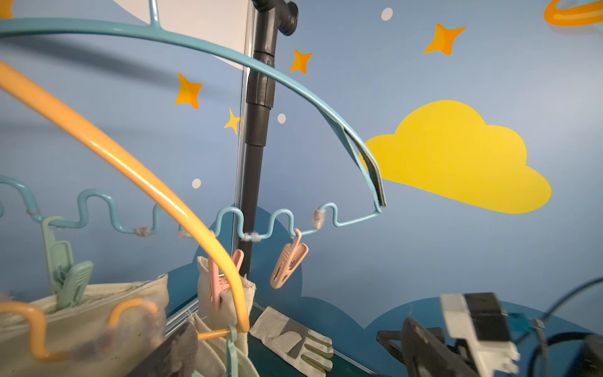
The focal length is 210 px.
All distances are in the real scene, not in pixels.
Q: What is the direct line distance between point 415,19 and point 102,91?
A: 21.2 inches.
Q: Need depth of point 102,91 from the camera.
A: 12.2 inches.
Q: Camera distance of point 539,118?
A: 13.8 inches.
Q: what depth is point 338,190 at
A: 21.2 inches.
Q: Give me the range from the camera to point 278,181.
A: 24.1 inches.
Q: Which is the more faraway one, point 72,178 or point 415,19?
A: Point 415,19.
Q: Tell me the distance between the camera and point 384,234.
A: 20.1 inches.
